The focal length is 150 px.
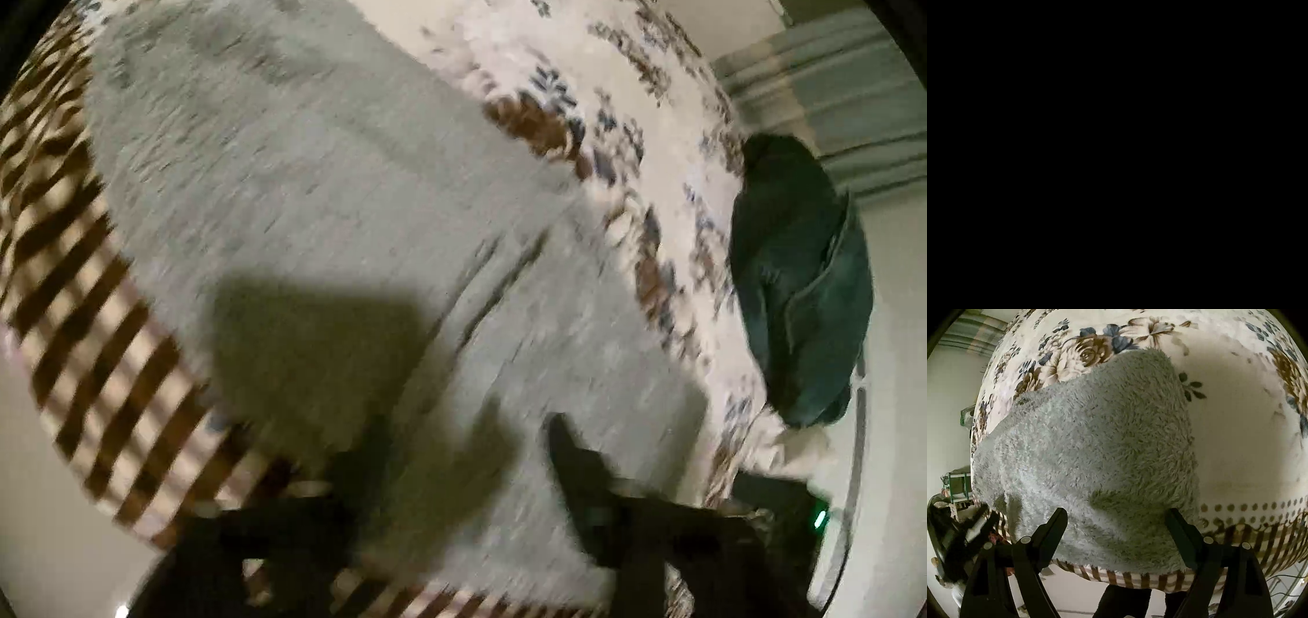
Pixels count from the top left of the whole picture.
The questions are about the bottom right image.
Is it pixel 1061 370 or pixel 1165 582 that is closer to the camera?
pixel 1165 582

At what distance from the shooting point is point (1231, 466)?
5.49 inches

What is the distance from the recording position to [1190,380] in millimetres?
151

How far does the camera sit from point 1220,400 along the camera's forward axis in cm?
13.7

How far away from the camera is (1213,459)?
14.9 cm

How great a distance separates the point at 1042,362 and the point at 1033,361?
0.061 meters

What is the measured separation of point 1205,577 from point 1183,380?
20.6 centimetres

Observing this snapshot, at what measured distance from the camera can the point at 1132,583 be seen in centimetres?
19.8

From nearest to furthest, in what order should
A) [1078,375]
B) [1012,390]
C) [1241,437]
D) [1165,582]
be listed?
1. [1241,437]
2. [1165,582]
3. [1078,375]
4. [1012,390]

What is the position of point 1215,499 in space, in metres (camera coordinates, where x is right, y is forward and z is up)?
(0.123, 0.150, -0.039)

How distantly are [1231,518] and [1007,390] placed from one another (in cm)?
61.5

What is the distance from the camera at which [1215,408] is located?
14.2 centimetres

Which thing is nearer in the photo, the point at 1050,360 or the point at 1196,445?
the point at 1196,445

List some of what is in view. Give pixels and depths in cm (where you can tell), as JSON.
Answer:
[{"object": "fluffy grey towel", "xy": [1094, 452]}, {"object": "floral bedspread", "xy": [1237, 428], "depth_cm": 13.2}]

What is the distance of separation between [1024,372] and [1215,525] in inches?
21.10

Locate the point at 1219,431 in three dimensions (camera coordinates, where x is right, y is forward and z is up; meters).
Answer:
(0.125, 0.143, 0.046)

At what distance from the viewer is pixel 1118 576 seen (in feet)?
0.672

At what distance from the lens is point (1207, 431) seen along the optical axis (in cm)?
14.9
